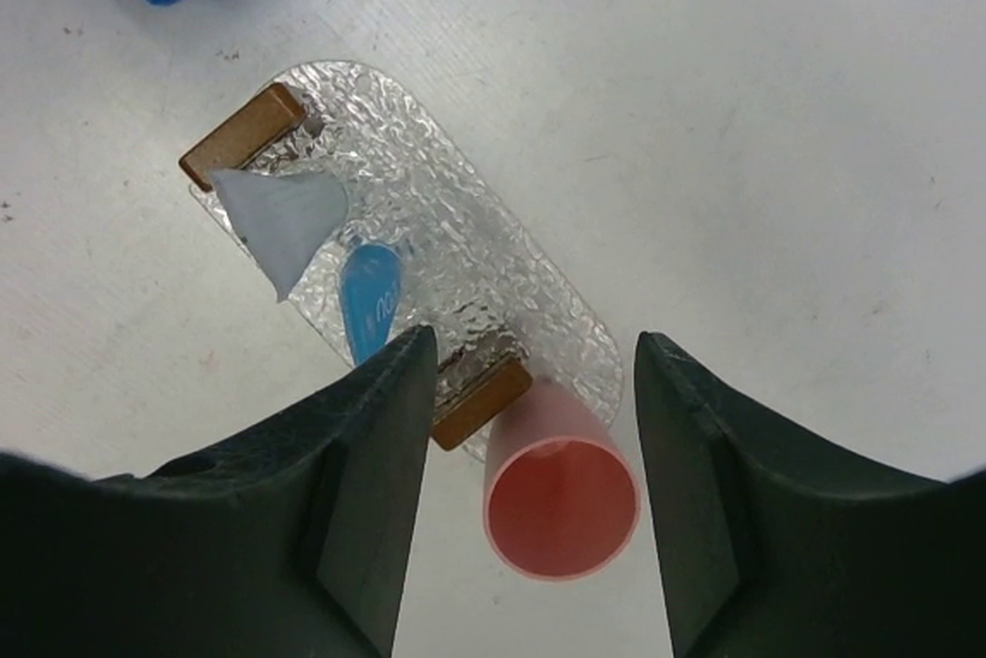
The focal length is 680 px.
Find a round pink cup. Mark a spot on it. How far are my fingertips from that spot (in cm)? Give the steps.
Where the fingertips would meet: pixel (532, 342), depth ≈ 14.9 cm
Round pink cup: pixel (562, 507), depth ≈ 38.2 cm
Ahead = object depth - fingertip depth = 38.2 - 14.9 = 23.3 cm
Right of the fingertips ≈ 1.2 cm
Down from the fingertips ≈ 12.3 cm
Total distance = √(ahead² + right² + down²) = √(23.3² + 1.2² + 12.3²) = 26.4 cm
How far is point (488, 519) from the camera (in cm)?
32.6
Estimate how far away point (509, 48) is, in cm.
39.2
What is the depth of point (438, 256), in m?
0.408
